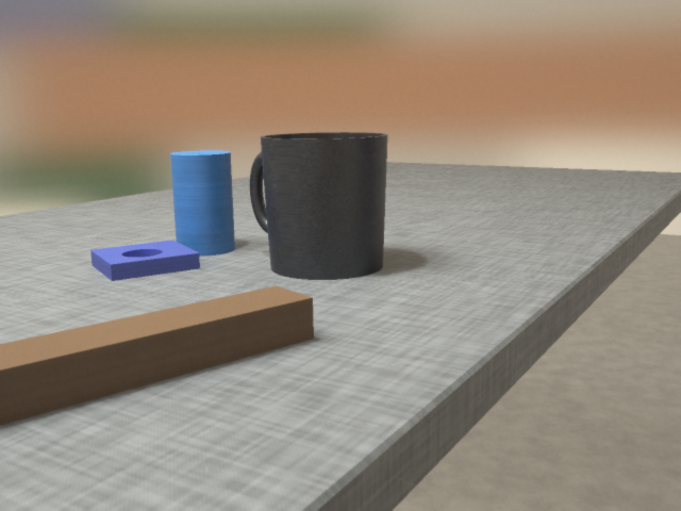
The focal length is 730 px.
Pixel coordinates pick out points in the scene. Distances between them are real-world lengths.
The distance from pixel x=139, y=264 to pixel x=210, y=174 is 9.5 cm.
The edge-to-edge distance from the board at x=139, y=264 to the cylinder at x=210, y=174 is 0.5 cm.
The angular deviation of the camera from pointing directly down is 78 degrees.
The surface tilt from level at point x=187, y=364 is 90 degrees.
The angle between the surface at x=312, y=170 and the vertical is 2 degrees.
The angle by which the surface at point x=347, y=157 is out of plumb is 2 degrees.
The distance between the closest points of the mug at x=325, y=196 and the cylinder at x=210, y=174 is 2.3 cm.
